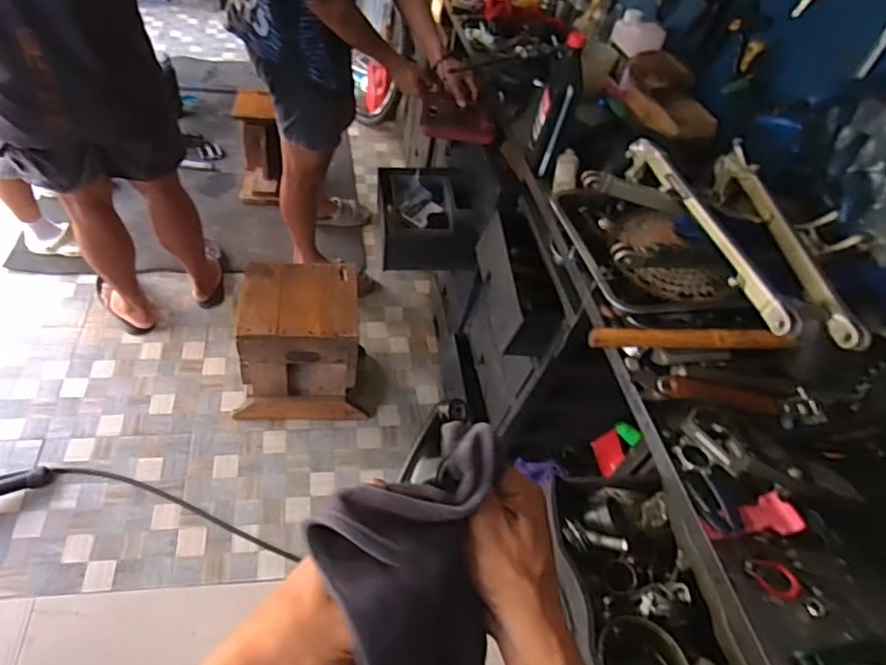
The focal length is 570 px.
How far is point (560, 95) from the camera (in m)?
1.064
